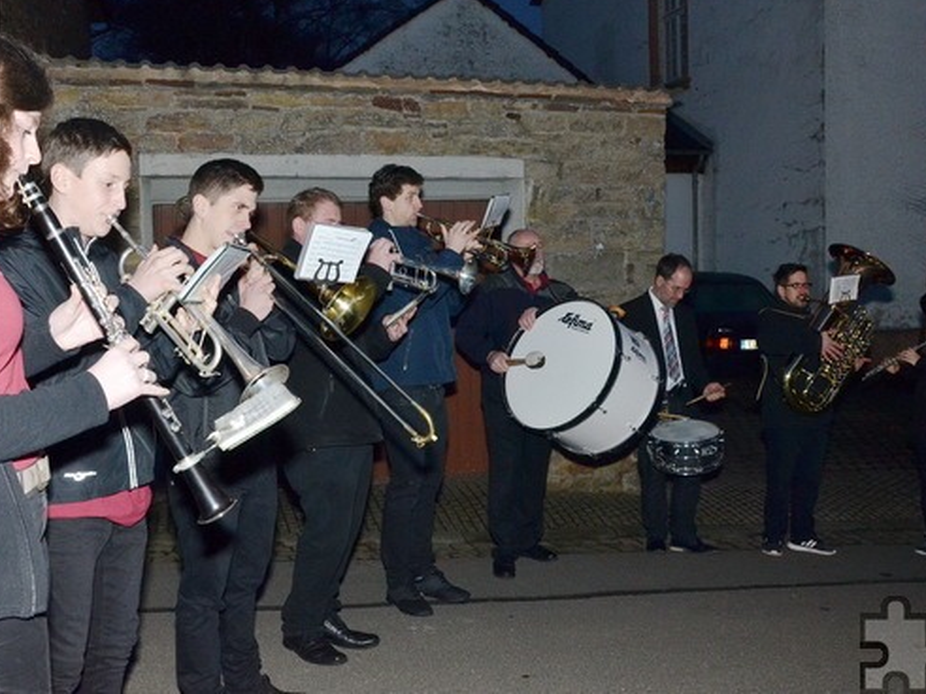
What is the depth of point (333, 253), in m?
4.328
